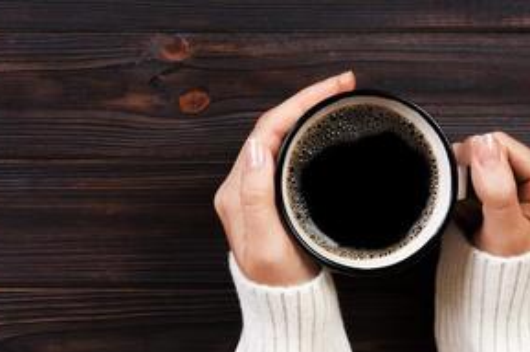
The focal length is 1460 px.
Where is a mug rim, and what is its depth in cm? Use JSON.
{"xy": [296, 231], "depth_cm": 70.4}
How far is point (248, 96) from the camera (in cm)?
80.2
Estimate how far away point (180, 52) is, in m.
0.80
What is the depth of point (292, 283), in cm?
72.8
